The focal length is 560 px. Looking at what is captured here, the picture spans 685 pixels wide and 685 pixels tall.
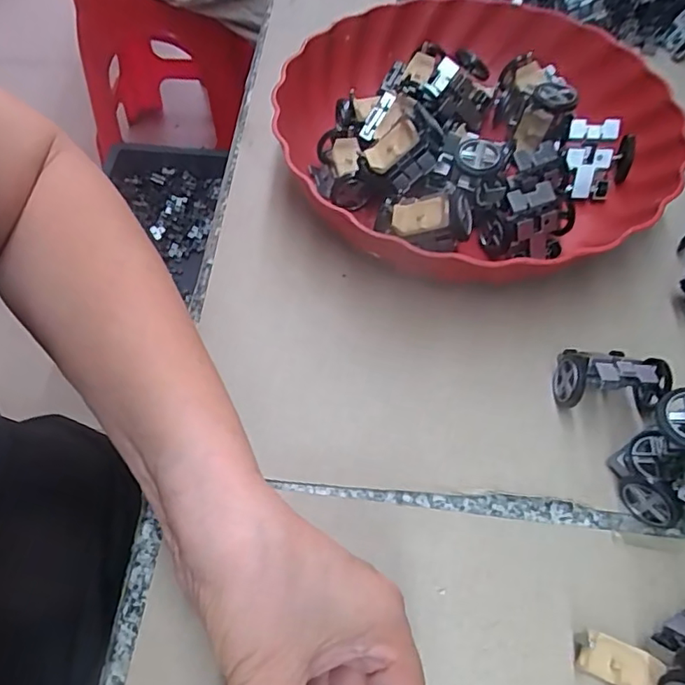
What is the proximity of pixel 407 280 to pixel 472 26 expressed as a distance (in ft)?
0.770

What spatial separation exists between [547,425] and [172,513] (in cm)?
20.3

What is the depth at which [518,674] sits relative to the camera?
234 millimetres

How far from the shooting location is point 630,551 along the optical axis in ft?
0.885

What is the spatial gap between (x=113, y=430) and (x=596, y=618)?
23.1cm

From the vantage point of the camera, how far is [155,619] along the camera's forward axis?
23.4 cm

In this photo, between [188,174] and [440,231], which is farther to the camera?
[188,174]

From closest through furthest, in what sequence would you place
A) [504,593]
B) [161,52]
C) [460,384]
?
[504,593], [460,384], [161,52]

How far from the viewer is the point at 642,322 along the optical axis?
13.91 inches

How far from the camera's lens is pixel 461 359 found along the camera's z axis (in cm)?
32.1

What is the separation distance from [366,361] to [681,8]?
428 millimetres

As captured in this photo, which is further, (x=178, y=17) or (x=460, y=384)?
(x=178, y=17)

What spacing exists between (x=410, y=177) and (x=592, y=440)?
0.614 ft

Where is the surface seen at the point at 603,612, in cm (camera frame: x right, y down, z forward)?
(11.7, 12.2, 25.3)

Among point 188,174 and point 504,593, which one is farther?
point 188,174

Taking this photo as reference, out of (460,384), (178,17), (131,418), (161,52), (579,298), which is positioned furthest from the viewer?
(161,52)

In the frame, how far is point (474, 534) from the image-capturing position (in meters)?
0.269

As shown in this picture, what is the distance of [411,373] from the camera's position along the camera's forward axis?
12.46 inches

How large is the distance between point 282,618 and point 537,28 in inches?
17.73

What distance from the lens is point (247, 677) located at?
0.169 metres

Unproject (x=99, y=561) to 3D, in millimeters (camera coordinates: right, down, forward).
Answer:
(-147, 133, 316)

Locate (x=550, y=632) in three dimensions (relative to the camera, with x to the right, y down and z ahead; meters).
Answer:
(0.092, 0.129, 0.246)

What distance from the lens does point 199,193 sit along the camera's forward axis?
4.171 feet
